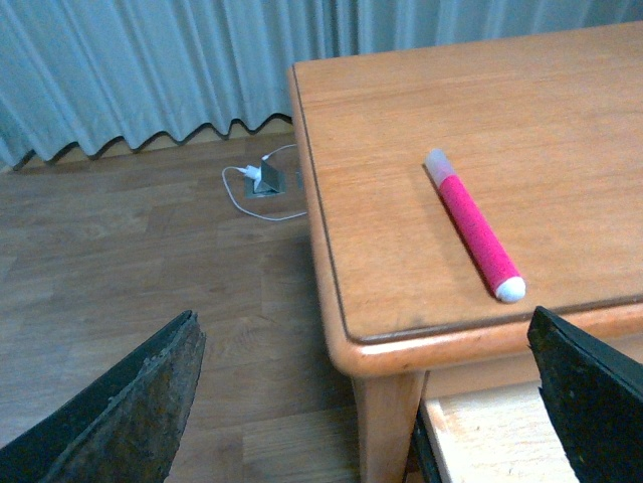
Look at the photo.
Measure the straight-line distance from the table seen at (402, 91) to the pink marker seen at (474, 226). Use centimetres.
25.4 cm.
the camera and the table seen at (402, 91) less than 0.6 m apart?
Yes.
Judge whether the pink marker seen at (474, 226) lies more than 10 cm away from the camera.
Yes.
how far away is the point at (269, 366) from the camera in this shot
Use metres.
0.792 m.
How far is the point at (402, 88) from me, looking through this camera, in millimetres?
442 mm.
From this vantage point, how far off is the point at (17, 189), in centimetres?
135.3 cm.
